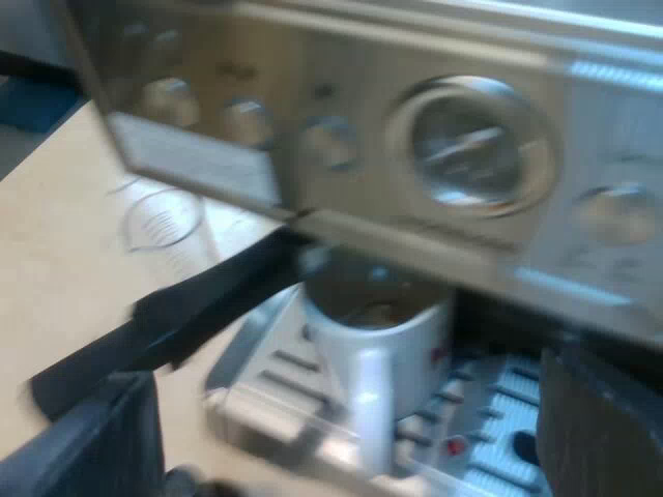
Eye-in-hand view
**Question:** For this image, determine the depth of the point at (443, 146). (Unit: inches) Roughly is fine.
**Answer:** Roughly 7 in.

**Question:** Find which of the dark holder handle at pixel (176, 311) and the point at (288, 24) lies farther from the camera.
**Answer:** The dark holder handle at pixel (176, 311) is further away.

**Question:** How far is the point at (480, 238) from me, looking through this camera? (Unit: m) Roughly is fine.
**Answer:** Somewhere near 0.20 m.

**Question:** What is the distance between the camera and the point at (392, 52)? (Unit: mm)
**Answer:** That's 165 mm.

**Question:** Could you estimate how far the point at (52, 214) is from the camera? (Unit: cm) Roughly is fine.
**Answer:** Around 59 cm.

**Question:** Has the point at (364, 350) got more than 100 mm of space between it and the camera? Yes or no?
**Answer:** Yes

